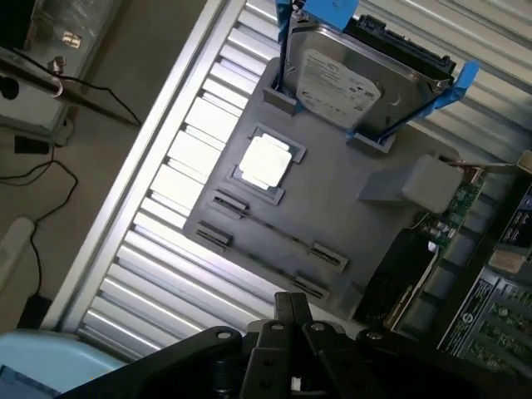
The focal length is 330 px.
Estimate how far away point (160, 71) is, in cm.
115.8
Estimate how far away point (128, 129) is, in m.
1.202
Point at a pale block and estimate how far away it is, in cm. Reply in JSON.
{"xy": [428, 184], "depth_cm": 19.4}
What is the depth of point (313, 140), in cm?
33.2
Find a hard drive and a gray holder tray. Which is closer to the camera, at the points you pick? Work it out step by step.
Hard drive: at (345, 80), depth ≈ 22.6 cm
Gray holder tray: at (332, 191), depth ≈ 33.2 cm
Depths: 22.6 < 33.2
Answer: hard drive
